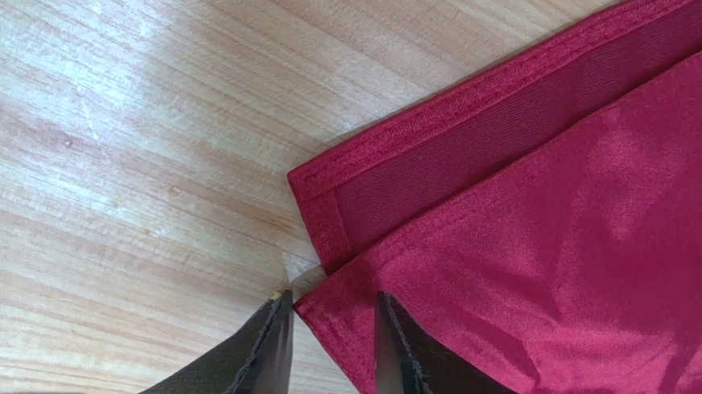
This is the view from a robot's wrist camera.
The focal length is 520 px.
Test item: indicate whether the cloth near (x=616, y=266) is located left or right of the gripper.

right

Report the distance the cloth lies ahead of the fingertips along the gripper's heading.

1.9 cm

